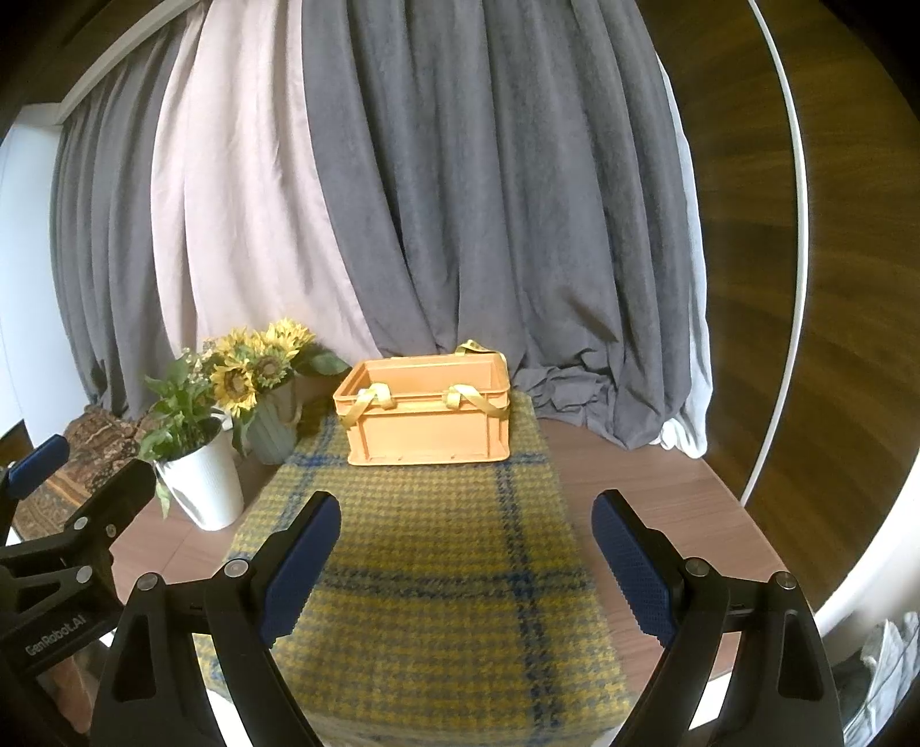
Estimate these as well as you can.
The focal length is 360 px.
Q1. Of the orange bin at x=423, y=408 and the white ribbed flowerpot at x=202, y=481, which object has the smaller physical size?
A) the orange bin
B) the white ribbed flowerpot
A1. B

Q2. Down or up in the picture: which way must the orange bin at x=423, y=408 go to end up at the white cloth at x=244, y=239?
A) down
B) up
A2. B

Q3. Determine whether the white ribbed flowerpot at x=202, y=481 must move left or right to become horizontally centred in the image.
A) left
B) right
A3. B

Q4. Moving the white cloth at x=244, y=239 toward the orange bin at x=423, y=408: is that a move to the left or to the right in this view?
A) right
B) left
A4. A

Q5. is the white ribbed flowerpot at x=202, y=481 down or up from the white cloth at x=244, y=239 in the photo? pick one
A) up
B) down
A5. B

